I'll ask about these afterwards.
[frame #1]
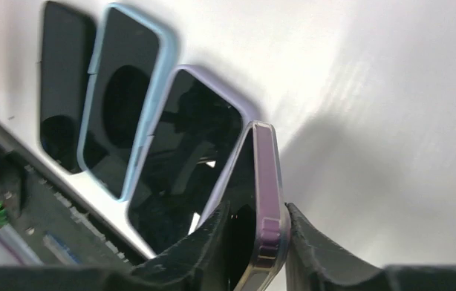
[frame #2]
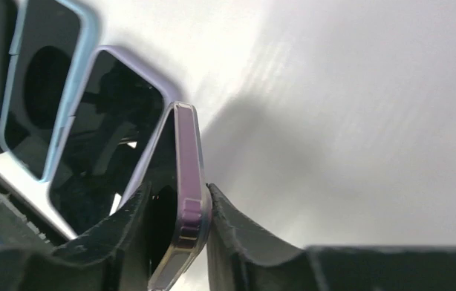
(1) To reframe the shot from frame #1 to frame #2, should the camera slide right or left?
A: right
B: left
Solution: A
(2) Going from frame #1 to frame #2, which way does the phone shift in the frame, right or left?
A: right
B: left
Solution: B
